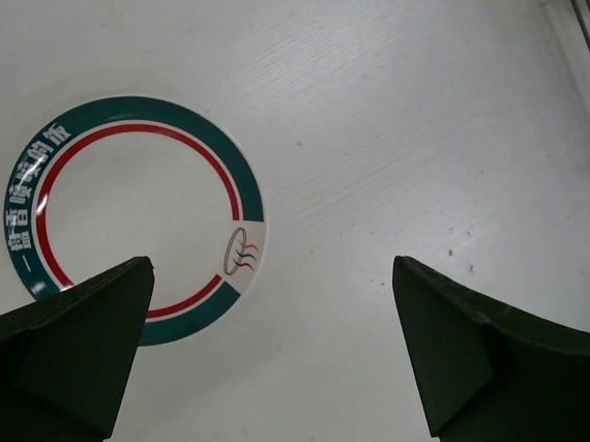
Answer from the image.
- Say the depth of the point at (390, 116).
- 14 inches
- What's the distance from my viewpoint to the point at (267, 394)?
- 14 inches
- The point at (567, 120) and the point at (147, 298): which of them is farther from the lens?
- The point at (567, 120)
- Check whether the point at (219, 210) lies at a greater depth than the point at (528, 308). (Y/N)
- N
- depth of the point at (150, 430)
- 14 inches
